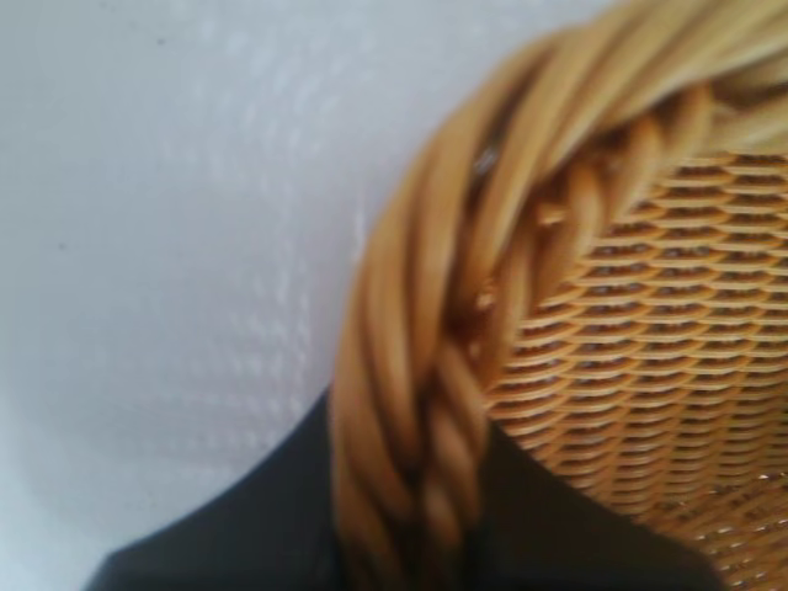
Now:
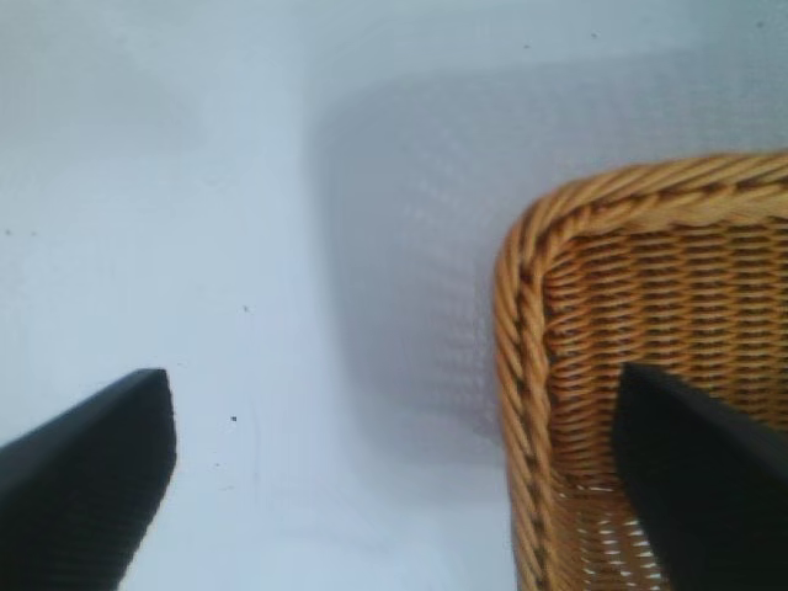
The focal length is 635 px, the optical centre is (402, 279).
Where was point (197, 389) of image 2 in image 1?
out of view
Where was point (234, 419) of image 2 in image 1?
out of view
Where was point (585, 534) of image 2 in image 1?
out of view
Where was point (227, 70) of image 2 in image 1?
out of view
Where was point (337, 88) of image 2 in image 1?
out of view
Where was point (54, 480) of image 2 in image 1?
on the gripper
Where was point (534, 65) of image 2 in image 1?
out of view
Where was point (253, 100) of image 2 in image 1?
out of view
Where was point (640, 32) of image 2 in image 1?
out of view
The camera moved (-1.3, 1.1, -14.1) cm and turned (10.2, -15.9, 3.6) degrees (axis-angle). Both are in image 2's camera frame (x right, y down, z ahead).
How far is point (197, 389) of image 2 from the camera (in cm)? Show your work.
Match in image 1: out of view, so can't triangulate
Estimated depth ~ 28.5 cm
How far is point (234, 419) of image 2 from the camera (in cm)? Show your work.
Match in image 1: out of view, so can't triangulate
Estimated depth ~ 29.1 cm
